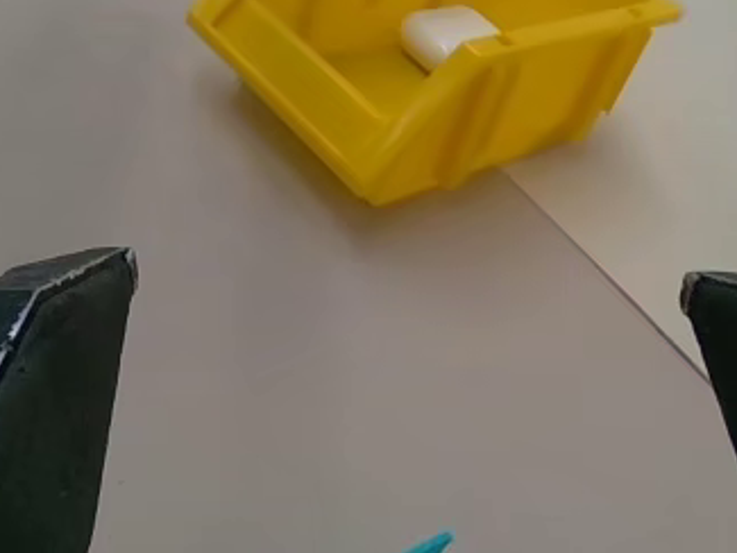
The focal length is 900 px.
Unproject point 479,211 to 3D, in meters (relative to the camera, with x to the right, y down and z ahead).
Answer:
(0.044, -0.026, 0.358)

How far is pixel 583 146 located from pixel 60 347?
0.368 metres

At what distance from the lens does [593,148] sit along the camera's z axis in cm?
41.7

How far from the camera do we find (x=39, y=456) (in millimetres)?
70

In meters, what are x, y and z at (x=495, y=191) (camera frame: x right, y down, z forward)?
(0.053, -0.036, 0.373)

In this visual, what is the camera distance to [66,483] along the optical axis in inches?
3.00

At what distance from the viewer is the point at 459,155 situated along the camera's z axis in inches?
13.43

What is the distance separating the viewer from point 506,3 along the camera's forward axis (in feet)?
1.369

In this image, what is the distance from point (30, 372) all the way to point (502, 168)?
331 millimetres

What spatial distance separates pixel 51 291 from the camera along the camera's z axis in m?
0.075

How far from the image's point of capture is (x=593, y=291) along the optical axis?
338mm

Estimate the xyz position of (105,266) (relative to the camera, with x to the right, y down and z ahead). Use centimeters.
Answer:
(-2.6, -0.1, 8.9)

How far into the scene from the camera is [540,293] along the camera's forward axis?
12.93 inches

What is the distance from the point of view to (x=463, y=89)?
30.5 centimetres

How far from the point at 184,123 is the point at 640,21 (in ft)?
0.618
